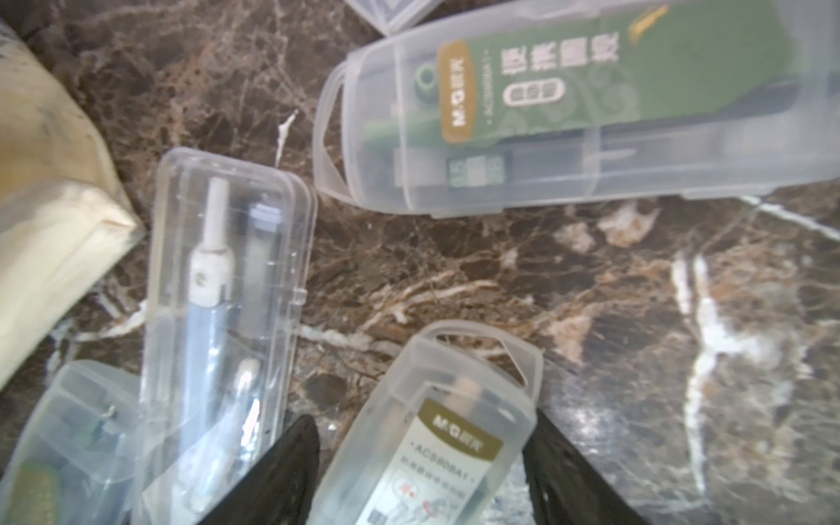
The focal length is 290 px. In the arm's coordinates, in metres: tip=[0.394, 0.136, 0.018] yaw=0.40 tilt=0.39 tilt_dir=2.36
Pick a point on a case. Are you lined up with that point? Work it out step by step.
Case: at (234, 210)
Going straight down, the gripper lands at: (423, 416)
Error right in the image ~ -0.058 m
Error up in the image ~ 0.065 m
Image right, in the arm's axes = (cos(yaw), sin(yaw)) = (cos(0.40), sin(0.40)) = (0.921, 0.389)
Image up, in the arm's axes = (-sin(yaw), cos(yaw)) = (-0.389, 0.921)
Move = error right * image right + error up * image up = -0.058 * (0.921, 0.389) + 0.065 * (-0.389, 0.921) = (-0.079, 0.037) m
Goal = tip + move = (0.394, 0.136) + (-0.079, 0.037) = (0.315, 0.173) m
Length of the move = sqrt((-0.079)**2 + 0.037**2) = 0.087 m
Lined up (within 0.02 m)? 0.087 >= 0.02, so no
